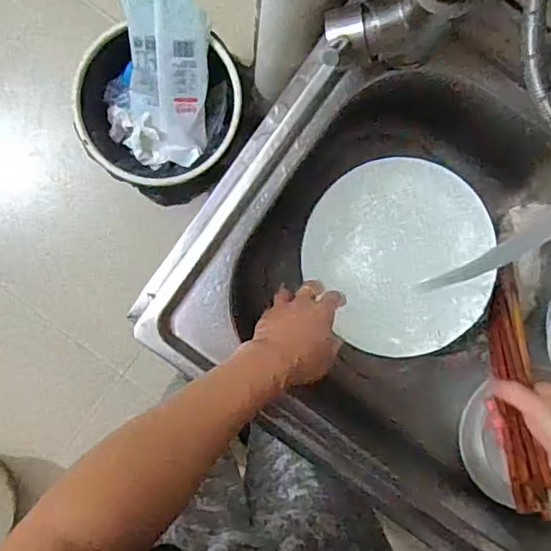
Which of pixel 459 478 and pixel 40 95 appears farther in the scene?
pixel 40 95

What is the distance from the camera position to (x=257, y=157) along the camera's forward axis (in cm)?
46.0

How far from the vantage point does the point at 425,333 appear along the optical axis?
0.559 meters

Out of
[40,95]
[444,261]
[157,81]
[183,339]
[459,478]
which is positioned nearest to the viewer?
[183,339]

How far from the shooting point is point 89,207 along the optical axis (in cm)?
116.0

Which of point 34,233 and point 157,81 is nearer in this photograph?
point 157,81

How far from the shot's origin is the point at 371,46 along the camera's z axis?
1.302 ft

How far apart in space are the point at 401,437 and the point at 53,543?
44.0 centimetres

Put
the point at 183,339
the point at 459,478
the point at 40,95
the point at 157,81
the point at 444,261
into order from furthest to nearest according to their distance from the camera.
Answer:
the point at 40,95, the point at 157,81, the point at 459,478, the point at 444,261, the point at 183,339

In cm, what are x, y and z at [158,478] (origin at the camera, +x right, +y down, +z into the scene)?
(-6.8, 11.8, 33.0)

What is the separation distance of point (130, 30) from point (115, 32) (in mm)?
31

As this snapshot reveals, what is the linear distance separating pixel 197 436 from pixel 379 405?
0.331 metres

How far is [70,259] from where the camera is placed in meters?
1.196

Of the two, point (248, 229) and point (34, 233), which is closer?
point (248, 229)

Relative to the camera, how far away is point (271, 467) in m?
0.765

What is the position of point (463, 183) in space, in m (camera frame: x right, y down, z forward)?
(0.181, -0.089, 0.545)

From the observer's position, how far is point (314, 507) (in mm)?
613

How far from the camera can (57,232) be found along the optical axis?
1185 millimetres

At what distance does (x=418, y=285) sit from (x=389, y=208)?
81mm

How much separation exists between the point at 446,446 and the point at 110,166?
62.0 centimetres

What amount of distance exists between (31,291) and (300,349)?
3.116 feet

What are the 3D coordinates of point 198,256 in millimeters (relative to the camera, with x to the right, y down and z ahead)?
(-64, -16, 470)

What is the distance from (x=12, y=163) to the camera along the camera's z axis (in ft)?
3.721
